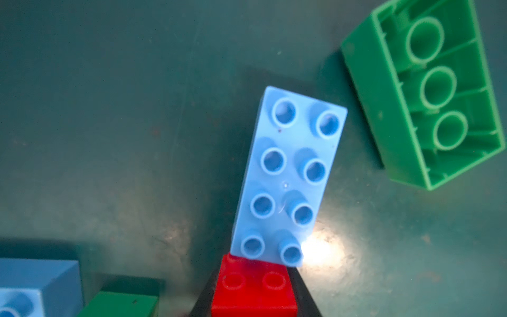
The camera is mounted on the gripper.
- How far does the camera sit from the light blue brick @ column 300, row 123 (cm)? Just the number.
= 6.4
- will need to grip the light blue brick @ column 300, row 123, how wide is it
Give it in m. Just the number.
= 0.031
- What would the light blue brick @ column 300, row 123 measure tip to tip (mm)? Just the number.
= 61
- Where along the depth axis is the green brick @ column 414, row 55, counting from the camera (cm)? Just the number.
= 6.3
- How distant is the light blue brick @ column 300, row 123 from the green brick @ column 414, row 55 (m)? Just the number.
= 0.046
